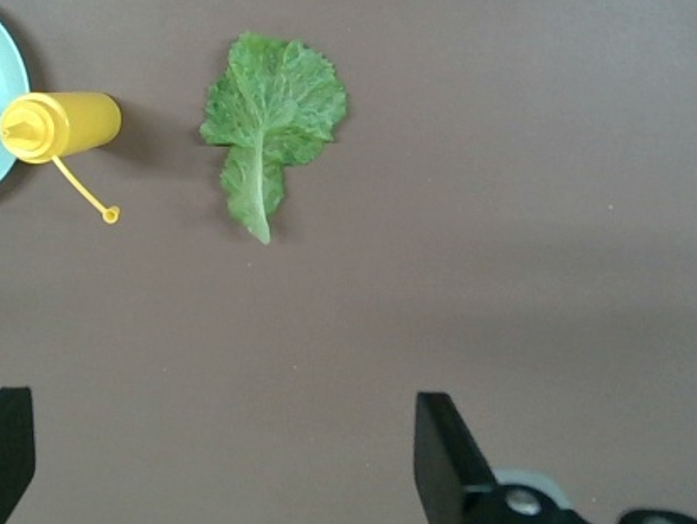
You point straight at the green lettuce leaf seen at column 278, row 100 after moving nineteen millimetres to the right and seventy-three millimetres up.
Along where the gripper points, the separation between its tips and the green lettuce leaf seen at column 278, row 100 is three hundred ninety-six millimetres.
